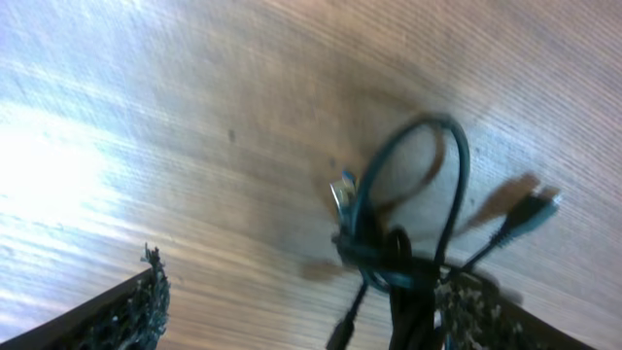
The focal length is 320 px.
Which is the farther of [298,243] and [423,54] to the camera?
[298,243]

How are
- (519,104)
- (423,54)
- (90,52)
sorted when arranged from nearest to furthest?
(90,52), (423,54), (519,104)

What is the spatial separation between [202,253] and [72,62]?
0.12m

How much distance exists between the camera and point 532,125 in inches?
7.41

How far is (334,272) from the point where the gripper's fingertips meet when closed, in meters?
0.12

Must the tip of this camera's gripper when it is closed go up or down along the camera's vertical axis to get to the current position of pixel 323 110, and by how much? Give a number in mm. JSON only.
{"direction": "up", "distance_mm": 68}

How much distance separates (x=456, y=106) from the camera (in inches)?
6.91

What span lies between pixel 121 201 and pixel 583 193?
0.977 ft

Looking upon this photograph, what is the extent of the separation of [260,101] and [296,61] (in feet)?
0.09

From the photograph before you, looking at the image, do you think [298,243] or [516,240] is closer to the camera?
[298,243]

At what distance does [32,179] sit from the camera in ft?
0.52

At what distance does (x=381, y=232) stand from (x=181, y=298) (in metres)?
0.14

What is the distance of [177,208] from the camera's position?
17.7 cm

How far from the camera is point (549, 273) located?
249 mm

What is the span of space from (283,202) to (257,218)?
0.061 ft

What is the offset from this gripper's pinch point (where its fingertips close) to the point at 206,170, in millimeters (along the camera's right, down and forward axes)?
(-56, -37, 75)

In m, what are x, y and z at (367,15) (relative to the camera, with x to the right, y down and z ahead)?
(0.027, -0.076, 0.149)

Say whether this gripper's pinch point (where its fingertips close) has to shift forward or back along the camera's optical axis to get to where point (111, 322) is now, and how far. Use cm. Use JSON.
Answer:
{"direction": "back", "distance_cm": 2.7}

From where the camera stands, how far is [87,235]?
0.579 ft

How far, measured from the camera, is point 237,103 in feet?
0.52

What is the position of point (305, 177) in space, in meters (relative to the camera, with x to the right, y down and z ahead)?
(-0.003, 0.001, 0.181)

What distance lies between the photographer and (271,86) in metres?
0.16

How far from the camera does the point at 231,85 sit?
0.15 meters

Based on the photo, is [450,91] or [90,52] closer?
[90,52]

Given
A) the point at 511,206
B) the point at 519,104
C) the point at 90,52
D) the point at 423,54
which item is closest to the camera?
the point at 90,52

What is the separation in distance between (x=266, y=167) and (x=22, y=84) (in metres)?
0.12

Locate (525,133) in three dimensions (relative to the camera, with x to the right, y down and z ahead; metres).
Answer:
(0.130, -0.026, 0.190)
